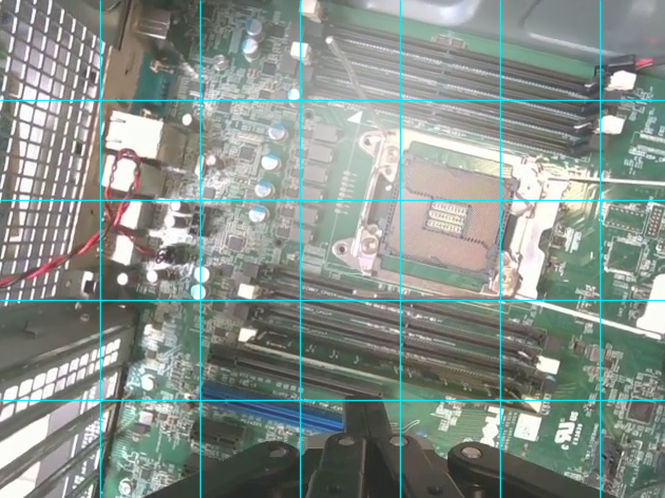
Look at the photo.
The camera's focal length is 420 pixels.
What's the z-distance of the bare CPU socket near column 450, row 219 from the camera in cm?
Depth: 21.0 centimetres.
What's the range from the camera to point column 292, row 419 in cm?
About 20.7 centimetres.
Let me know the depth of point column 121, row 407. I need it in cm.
Around 22.0 centimetres.
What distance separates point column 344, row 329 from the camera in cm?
21.0 centimetres, roughly.
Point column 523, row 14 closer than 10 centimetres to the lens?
no
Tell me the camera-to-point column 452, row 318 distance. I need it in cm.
Depth: 20.7 centimetres.
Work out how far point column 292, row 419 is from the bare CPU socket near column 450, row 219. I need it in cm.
Around 12.8 centimetres.
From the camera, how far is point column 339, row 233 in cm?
I'd say 21.3 centimetres.
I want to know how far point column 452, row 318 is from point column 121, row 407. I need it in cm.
Looks like 18.1 centimetres.
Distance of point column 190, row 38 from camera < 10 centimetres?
no
